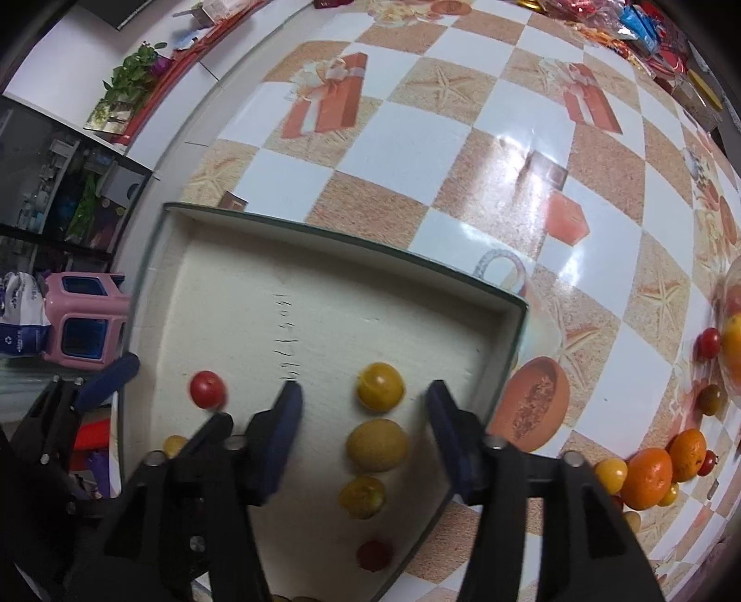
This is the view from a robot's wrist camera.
If the column index for the red tomato at (207, 387) were accidentally copied from the glossy yellow tomato at (379, 383), would it be too small or too large, with columns numbered left to right? -> too large
If I'm facing the camera, should I look to my right or left of the glossy yellow tomato at (379, 383) to find the red tomato at (207, 387)? -> right
